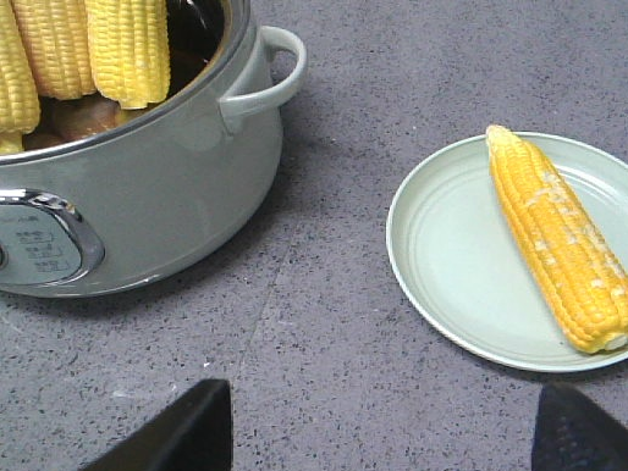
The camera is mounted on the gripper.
[request] width of the plated cob located at (563, 240)? A rough figure will do.
[reply] about 5 cm
[request] Report the point-to-point distance between the green plate located at (445, 262) and the plated cob located at (563, 240). A rough figure will do.
[reply] about 8 cm
